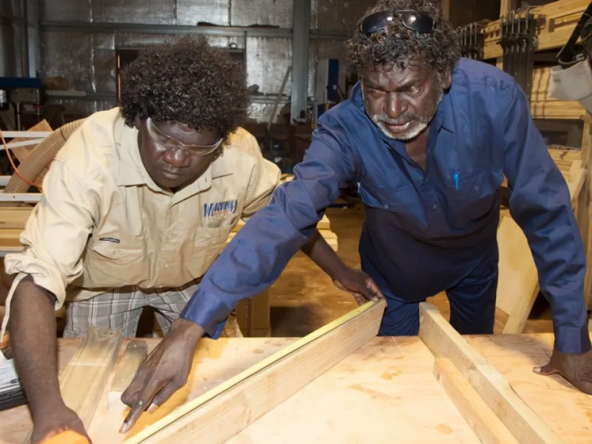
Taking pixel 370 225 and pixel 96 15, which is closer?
pixel 370 225

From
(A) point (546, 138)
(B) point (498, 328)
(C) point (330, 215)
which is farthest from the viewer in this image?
(C) point (330, 215)

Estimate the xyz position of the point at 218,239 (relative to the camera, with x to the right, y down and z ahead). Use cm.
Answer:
(-28, 6, 192)

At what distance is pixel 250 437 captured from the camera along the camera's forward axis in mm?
1139

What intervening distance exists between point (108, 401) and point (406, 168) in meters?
1.10

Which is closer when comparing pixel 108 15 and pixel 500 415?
pixel 500 415

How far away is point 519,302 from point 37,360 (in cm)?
284

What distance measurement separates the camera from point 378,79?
1.48 metres

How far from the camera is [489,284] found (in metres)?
2.21

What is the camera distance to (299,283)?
15.5 feet

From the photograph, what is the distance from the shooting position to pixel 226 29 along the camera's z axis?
908 cm

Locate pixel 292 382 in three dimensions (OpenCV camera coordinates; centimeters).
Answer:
(-1, 38, 128)

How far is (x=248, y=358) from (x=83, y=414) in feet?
1.50

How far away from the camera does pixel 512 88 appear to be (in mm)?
1589

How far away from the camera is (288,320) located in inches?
156

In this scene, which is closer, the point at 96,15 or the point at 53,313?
the point at 53,313

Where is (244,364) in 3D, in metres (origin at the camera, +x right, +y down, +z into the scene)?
(-0.14, 0.38, 1.42)

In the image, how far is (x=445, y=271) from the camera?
6.74ft

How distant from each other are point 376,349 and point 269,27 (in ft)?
28.0

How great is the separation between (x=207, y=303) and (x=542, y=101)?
2.91 meters

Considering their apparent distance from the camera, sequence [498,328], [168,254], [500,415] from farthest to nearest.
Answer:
[498,328] > [168,254] > [500,415]

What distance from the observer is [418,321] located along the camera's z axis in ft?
7.64

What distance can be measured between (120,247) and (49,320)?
50 cm
